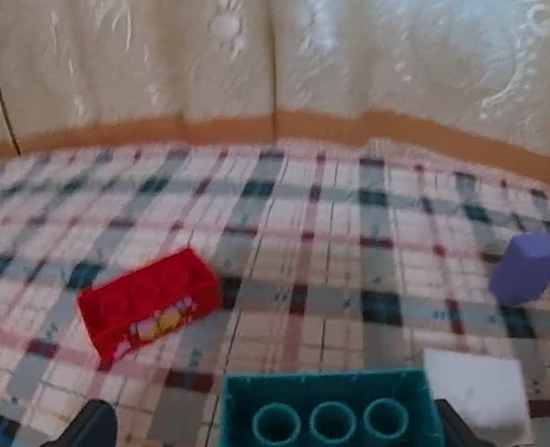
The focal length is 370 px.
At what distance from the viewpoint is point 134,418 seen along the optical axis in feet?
0.408

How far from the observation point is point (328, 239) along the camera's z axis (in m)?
0.220

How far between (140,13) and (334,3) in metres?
0.164

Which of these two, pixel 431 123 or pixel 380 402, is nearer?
pixel 380 402

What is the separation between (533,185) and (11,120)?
1.873ft

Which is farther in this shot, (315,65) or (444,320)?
(315,65)

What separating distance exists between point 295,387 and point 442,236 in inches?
6.78

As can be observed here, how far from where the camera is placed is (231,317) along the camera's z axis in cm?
16.9

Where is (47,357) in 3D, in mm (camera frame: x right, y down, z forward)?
(-114, 61, 146)

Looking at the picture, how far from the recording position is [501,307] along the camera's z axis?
176 mm

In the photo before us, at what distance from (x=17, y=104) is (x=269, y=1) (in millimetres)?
295

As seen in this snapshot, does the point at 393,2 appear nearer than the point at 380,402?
No

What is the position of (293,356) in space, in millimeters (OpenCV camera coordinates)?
(8, 57, 150)

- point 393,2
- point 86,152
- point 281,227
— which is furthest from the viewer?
point 86,152

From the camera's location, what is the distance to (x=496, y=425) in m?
0.102

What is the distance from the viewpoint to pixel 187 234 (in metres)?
0.225

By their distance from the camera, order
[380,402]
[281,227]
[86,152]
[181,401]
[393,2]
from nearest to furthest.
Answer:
1. [380,402]
2. [181,401]
3. [281,227]
4. [393,2]
5. [86,152]

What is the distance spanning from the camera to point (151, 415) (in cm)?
12.6

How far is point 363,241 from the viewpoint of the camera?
0.220 meters

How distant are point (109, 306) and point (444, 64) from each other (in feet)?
1.044

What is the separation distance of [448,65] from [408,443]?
305 millimetres

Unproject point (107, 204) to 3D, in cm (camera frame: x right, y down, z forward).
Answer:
(-12.7, -1.9, 26.0)

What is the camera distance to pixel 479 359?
125mm
